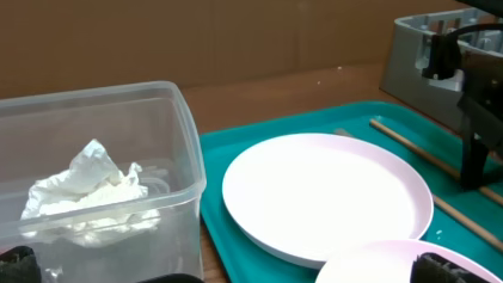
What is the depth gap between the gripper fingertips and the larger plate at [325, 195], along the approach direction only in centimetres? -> 23.5 centimetres
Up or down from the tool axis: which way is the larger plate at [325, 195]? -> down
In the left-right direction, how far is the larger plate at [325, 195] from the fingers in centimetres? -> 9.4 centimetres right
